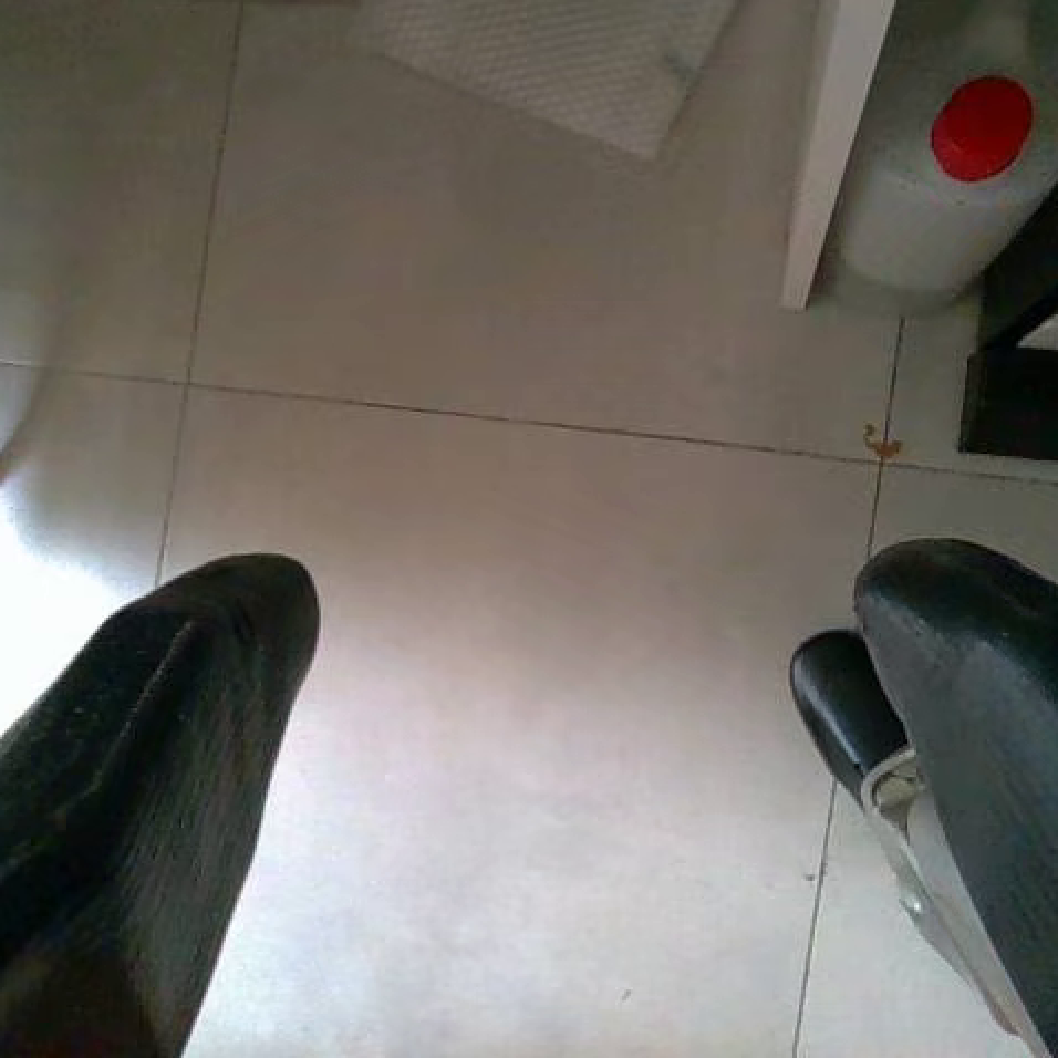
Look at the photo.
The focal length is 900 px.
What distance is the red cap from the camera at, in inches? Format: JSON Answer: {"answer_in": 16}
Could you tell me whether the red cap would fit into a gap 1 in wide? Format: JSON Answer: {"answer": false}
